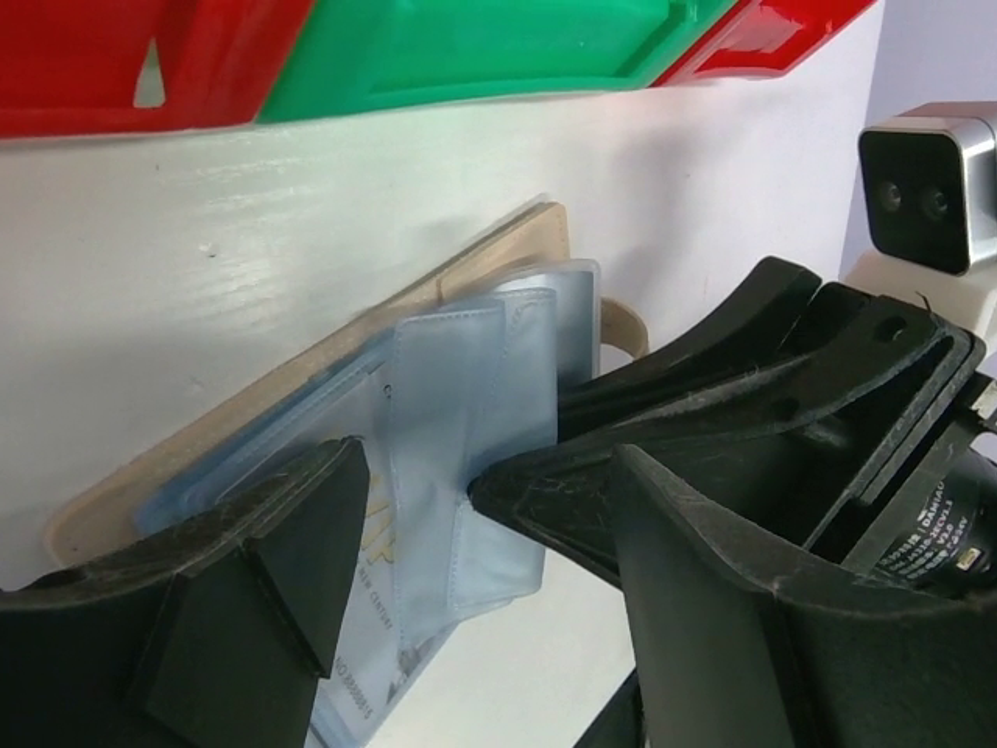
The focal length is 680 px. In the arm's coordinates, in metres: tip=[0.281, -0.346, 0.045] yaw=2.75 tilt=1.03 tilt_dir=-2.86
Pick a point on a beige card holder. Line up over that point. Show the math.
Beige card holder: at (89, 530)
Where the gripper would land: (399, 428)
Gap right in the picture ≈ -0.067 m
Gap up in the picture ≈ -0.001 m
Picture right, in the arm's axes = (cos(yaw), sin(yaw)) = (cos(2.75), sin(2.75)) = (-0.924, 0.382)
Picture up, in the arm's axes = (-sin(yaw), cos(yaw)) = (-0.382, -0.924)
Move = gap right × picture right + gap up × picture up = -0.067 × (-0.924, 0.382) + (-0.001) × (-0.382, -0.924) = (0.062, -0.025) m
Target = tip + move = (0.281, -0.346) + (0.062, -0.025) = (0.343, -0.371) m
Distance to move = √(0.062² + (-0.025)²) = 0.067 m
Lined up to begin with (within 0.02 m)? 0.067 ≥ 0.02, so no
